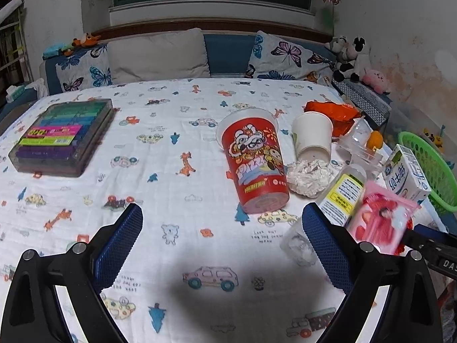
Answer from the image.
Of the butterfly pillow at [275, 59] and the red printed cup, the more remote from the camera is the butterfly pillow.
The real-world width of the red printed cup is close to 6 centimeters.
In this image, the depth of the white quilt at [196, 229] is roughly 22 centimeters.
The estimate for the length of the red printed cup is 13 centimeters.
